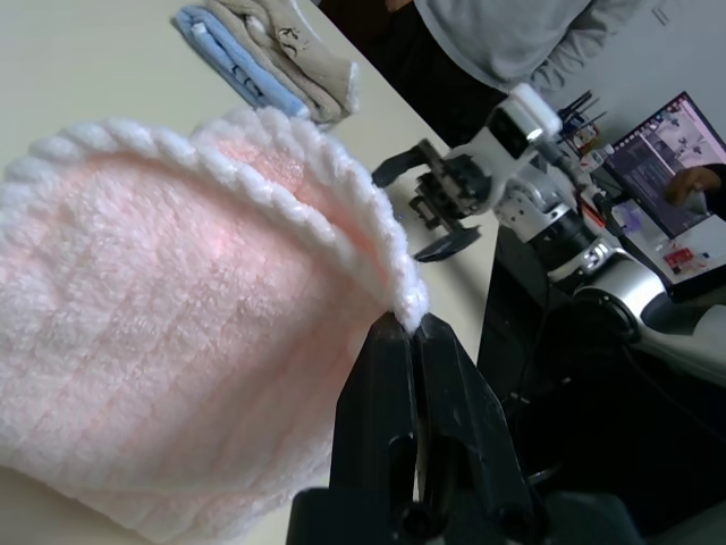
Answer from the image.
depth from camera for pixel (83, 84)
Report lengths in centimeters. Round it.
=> 33
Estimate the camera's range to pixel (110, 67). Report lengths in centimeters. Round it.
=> 36
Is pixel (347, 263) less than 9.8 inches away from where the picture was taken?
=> yes
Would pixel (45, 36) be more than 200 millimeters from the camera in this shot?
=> yes
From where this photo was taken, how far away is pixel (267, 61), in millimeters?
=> 437
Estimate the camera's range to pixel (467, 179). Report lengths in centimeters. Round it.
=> 37
